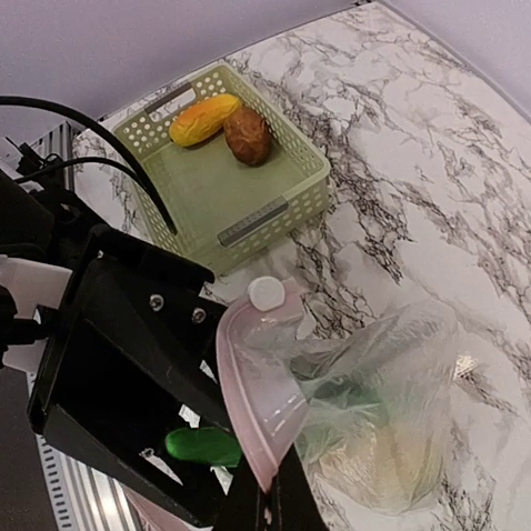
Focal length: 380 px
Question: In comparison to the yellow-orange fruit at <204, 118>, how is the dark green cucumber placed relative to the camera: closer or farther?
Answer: closer

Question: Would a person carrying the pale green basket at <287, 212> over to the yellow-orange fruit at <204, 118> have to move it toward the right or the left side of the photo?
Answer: left

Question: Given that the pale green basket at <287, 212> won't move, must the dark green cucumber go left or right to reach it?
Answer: right

